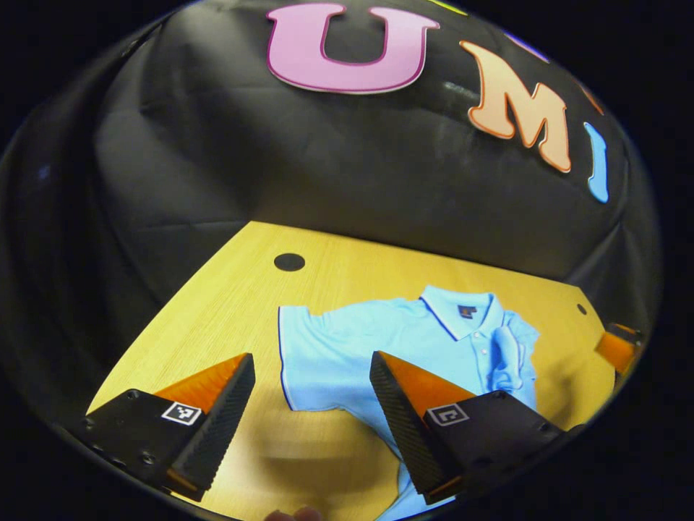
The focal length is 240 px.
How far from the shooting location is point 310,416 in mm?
166

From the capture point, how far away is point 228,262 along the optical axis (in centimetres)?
34.2

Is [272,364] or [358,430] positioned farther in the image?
[272,364]

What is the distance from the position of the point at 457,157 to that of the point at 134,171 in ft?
2.161

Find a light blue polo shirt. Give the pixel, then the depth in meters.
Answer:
[360,339], 0.264 meters

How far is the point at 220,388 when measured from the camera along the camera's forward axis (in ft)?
0.277

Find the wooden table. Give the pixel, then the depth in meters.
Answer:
[230,304], 0.267 meters

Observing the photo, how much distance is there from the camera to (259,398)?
6.69 inches

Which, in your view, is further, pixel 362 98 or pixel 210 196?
pixel 210 196

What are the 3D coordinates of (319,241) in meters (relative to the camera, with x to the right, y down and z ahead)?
(-0.054, -0.043, 0.451)

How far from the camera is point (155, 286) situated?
19.31 inches

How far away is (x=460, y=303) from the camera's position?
344mm

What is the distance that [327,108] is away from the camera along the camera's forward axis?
1.005 ft

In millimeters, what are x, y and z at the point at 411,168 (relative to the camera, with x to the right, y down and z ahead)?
(120, -185, 372)

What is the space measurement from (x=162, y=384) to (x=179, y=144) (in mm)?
465

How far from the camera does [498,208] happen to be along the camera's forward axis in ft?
1.276

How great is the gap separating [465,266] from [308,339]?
385mm

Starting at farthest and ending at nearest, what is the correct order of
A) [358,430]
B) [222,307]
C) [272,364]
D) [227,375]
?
[222,307], [272,364], [358,430], [227,375]

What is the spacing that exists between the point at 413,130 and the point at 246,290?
0.395m
